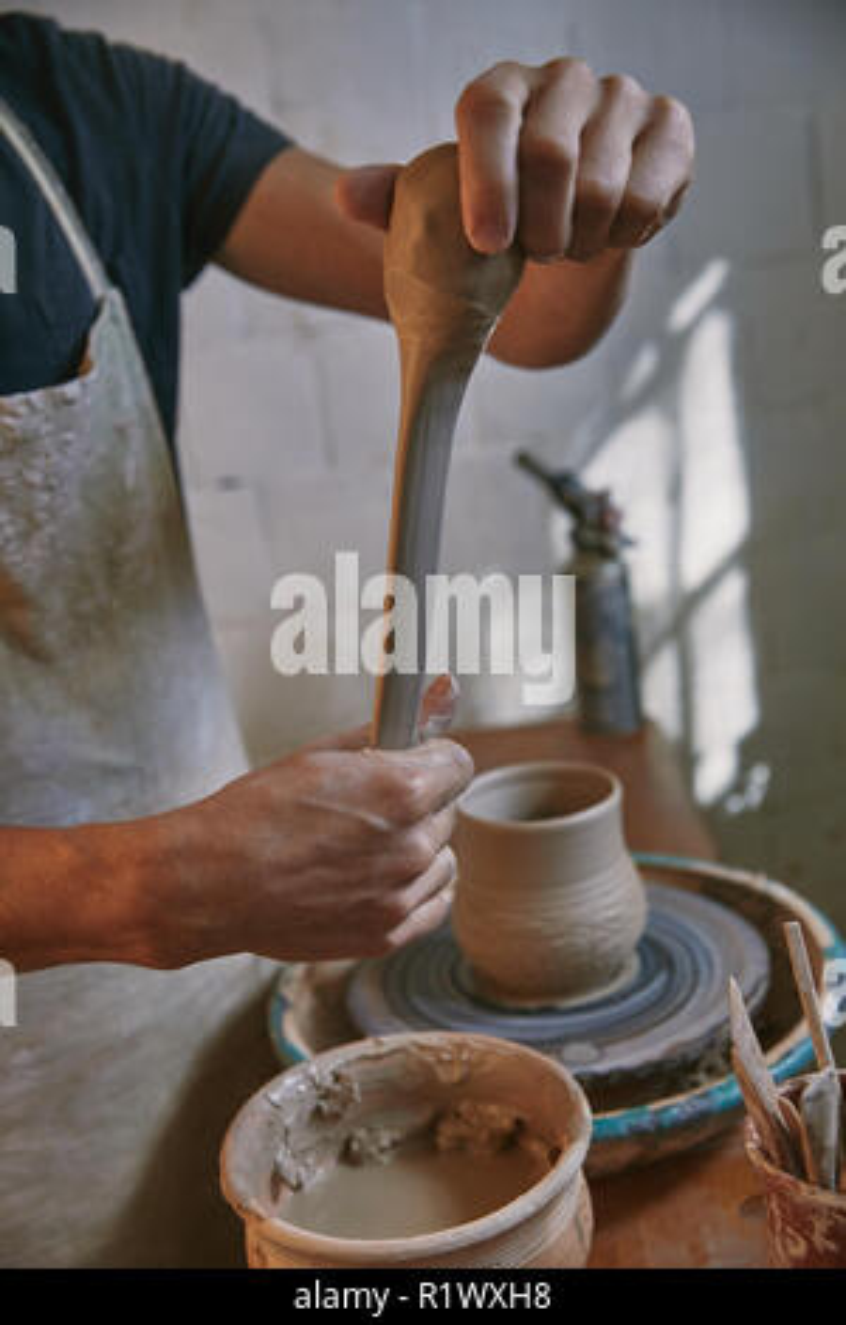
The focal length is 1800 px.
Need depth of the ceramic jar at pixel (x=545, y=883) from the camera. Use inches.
roughly 38.5 inches
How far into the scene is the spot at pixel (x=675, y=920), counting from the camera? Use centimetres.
roughly 107.3 centimetres
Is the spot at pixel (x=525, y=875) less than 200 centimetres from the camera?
yes
